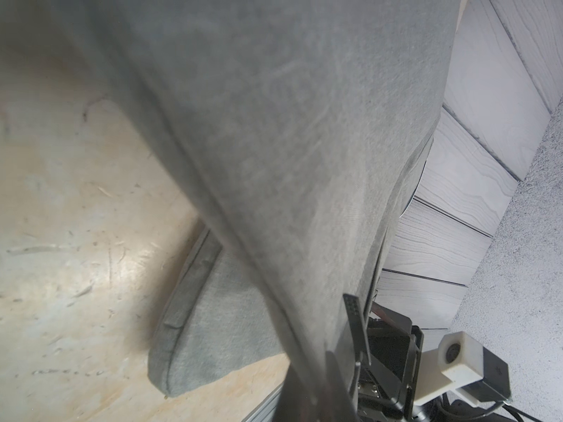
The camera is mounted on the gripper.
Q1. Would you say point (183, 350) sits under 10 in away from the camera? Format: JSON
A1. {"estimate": true}

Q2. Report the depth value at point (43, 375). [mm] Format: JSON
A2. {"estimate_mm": 136}

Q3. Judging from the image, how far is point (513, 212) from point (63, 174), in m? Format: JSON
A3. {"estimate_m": 0.71}

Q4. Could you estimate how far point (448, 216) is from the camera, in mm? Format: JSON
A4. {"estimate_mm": 537}

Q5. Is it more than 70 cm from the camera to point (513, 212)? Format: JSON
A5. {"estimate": false}

